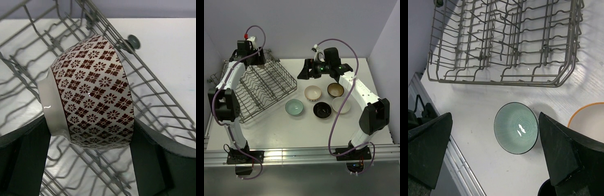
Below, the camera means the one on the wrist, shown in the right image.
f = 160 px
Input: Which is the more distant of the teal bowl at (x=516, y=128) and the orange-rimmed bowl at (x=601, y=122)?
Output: the teal bowl
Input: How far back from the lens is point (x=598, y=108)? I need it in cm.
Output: 28.6 cm
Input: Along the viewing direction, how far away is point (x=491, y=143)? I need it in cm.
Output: 45.9 cm
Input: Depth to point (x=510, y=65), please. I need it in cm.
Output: 44.1 cm
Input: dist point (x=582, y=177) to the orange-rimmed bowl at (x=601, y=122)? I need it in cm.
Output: 28.4 cm
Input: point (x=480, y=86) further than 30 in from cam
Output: no
